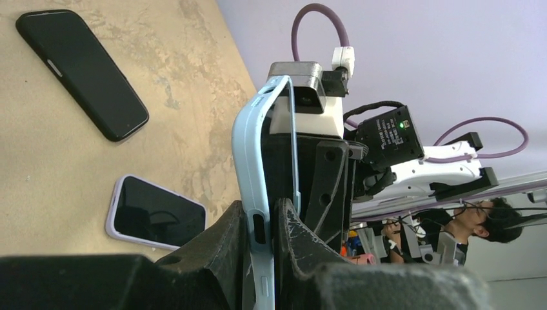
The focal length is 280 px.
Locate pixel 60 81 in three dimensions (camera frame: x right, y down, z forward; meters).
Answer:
(-0.233, -0.082, 0.294)

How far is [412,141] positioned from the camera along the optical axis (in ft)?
0.871

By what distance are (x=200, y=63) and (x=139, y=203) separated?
333 mm

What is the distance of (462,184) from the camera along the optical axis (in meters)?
0.445

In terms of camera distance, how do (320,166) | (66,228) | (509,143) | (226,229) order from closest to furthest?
(226,229) < (320,166) < (66,228) < (509,143)

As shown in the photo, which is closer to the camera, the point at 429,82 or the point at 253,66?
the point at 429,82

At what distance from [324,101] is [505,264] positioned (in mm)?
3492

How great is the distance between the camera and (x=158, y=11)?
47.9 centimetres

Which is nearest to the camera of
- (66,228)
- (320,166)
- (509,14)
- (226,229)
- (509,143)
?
(226,229)

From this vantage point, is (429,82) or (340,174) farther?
(429,82)

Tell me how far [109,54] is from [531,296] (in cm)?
367.5

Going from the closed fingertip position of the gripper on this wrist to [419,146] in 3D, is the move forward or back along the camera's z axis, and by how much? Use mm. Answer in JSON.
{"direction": "forward", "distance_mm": 117}

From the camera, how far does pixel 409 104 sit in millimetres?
717

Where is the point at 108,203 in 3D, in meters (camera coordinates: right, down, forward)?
(-0.189, 0.051, 0.307)

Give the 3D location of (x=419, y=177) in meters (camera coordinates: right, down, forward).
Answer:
(0.204, 0.028, 0.396)

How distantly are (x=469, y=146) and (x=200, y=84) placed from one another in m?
0.482

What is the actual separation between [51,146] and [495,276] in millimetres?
3703

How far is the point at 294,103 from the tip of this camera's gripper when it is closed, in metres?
0.086

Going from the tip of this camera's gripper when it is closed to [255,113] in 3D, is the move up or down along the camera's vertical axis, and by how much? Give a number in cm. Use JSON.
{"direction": "up", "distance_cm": 4.3}

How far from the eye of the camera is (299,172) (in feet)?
0.746

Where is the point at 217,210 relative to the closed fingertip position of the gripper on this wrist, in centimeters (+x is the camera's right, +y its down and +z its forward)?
(-9.6, 6.7, 33.2)

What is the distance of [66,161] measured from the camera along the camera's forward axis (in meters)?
0.280

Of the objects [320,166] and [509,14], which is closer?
[320,166]

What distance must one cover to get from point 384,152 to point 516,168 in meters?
0.687

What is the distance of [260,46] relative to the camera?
2.462 ft

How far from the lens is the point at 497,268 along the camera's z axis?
9.009 ft

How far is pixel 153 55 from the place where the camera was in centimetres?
43.8
